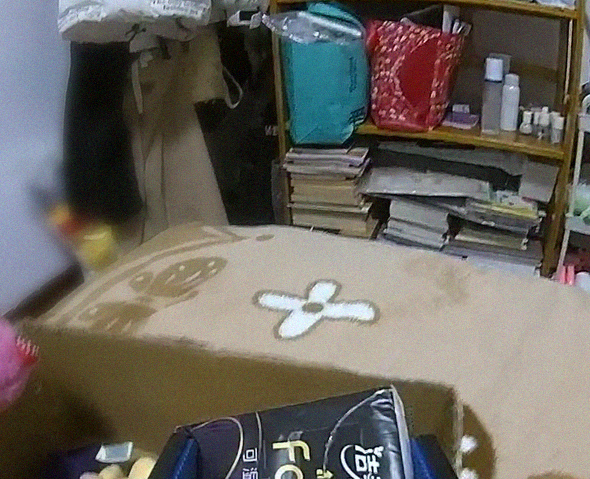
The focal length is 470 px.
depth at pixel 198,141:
43.9 inches.
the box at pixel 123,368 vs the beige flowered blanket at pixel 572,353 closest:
The box.
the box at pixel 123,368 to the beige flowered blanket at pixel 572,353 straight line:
14.0 inches.
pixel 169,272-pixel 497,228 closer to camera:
Pixel 169,272.
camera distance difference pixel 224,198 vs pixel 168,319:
30.9 inches.
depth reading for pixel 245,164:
48.4 inches.
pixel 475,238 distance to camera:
43.1 inches.
